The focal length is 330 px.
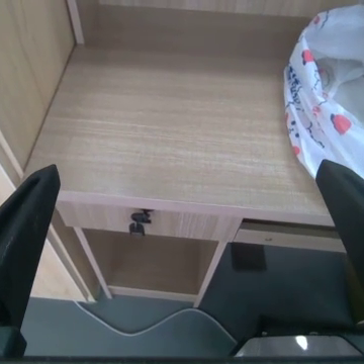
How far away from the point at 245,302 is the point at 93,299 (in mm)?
482

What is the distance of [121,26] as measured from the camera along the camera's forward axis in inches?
25.58

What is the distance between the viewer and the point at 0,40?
358mm

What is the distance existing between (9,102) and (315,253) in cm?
110.9

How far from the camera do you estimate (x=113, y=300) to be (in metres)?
1.041

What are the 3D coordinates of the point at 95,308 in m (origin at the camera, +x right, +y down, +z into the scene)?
(-0.274, 0.403, 1.023)

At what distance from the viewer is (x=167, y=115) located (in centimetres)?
52.3

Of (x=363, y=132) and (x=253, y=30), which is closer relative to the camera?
(x=363, y=132)

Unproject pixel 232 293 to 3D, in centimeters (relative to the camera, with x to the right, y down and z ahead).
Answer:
(16.1, 36.5, 108.6)

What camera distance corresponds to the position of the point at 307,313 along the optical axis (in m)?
1.074

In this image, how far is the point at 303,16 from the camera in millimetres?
712

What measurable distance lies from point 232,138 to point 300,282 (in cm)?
80.2

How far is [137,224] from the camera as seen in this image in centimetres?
49.2

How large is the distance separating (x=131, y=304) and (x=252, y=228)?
2.154 ft

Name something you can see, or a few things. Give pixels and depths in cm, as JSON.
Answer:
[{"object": "bag", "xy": [338, 111], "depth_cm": 44.1}]

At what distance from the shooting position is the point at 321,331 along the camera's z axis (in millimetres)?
1045

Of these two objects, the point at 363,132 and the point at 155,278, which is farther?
the point at 155,278

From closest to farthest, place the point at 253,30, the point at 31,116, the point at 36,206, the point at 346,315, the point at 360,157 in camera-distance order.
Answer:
the point at 36,206, the point at 360,157, the point at 31,116, the point at 253,30, the point at 346,315
